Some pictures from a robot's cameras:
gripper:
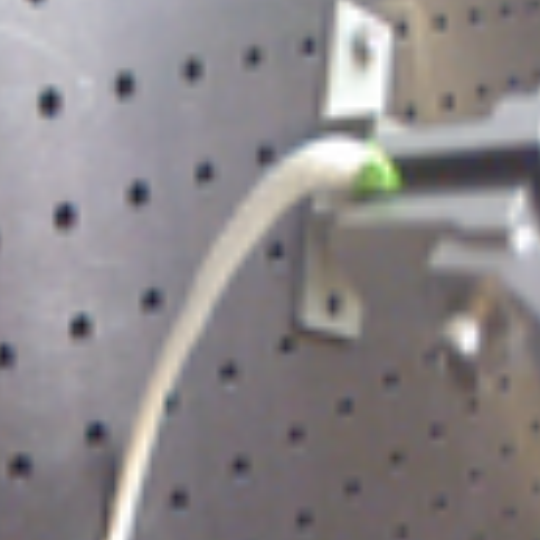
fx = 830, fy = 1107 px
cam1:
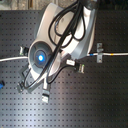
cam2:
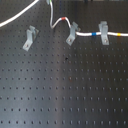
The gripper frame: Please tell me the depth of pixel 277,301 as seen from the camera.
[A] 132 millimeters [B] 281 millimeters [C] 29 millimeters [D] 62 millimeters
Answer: [B] 281 millimeters
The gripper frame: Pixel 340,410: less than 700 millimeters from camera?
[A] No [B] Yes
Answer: [B] Yes
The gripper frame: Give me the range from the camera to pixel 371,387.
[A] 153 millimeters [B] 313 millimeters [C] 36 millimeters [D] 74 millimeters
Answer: [B] 313 millimeters
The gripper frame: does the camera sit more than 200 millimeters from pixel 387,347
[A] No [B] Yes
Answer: [B] Yes
